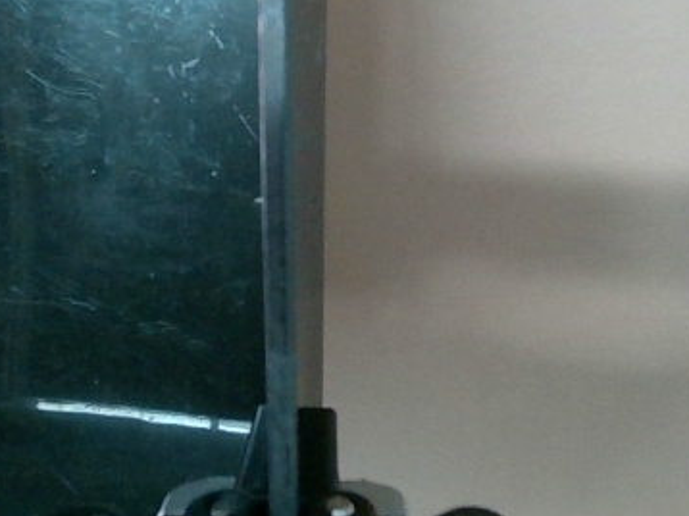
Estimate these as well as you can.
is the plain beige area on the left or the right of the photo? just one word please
right
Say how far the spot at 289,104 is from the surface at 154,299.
I get 123 mm.
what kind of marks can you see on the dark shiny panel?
it has light scratches, scuffs and small specks on it.
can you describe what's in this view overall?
a dark, glossy teal panel with scuffs fills the left side, ending in a straight upright edge. next to it is a plain beige surface with soft shadows across it. some black and grey parts, possibly from the gripper, poke in along the bottom.
